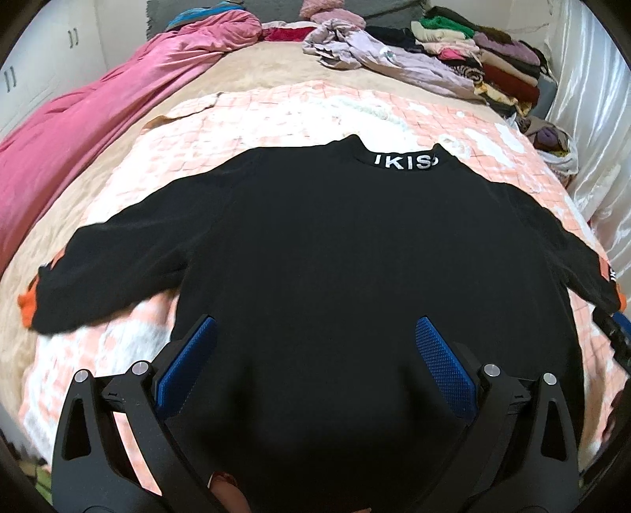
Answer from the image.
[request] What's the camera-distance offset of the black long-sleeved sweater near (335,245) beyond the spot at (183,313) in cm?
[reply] 3.6 cm
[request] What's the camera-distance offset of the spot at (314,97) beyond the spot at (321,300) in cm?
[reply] 22.9 cm
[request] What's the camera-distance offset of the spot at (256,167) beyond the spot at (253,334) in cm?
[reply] 8.3 cm
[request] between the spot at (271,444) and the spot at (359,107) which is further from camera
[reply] the spot at (359,107)
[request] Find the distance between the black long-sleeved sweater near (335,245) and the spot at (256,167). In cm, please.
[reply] 12.6 cm
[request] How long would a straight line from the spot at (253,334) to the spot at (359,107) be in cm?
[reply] 41.5 cm
